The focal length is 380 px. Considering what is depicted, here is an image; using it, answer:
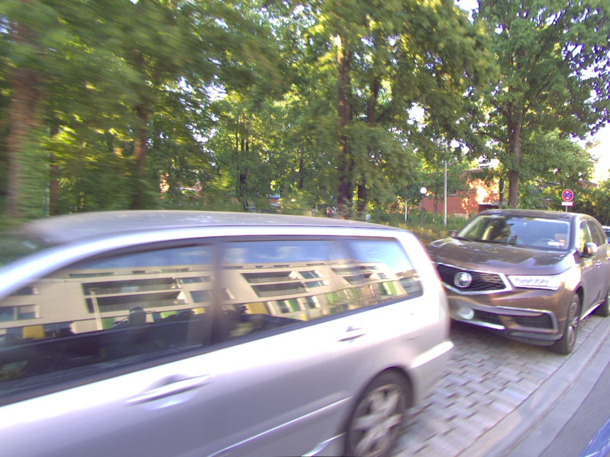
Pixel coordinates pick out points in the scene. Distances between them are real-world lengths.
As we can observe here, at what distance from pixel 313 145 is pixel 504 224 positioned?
17.4 ft

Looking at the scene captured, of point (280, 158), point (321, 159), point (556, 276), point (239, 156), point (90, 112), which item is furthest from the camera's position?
point (280, 158)

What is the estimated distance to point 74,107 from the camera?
4.78 m

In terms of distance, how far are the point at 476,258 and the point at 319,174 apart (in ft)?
16.9

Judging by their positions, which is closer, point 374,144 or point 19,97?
point 19,97

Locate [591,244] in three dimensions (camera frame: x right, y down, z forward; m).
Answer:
(3.71, 0.20, 4.75)

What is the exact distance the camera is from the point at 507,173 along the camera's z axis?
48.4 ft

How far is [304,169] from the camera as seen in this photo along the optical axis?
25.8 metres

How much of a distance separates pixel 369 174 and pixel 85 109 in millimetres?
5251

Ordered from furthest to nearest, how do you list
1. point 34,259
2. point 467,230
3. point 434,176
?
1. point 434,176
2. point 467,230
3. point 34,259

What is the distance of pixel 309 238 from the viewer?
6.85ft

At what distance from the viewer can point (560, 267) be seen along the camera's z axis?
409 centimetres

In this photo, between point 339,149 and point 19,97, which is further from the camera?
point 339,149

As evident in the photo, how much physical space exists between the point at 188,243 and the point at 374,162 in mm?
9025

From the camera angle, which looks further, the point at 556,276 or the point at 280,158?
the point at 280,158

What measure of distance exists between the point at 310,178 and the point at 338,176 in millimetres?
866

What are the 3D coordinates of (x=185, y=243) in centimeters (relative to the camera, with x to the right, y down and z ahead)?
(-51, 6, 165)

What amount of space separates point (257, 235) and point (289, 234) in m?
0.17

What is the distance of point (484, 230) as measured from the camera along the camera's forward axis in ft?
21.0

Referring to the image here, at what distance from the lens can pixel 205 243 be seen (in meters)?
1.70

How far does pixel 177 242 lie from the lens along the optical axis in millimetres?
1626

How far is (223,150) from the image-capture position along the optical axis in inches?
826

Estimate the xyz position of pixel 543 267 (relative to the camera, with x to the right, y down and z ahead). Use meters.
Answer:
(2.64, 0.41, 4.09)
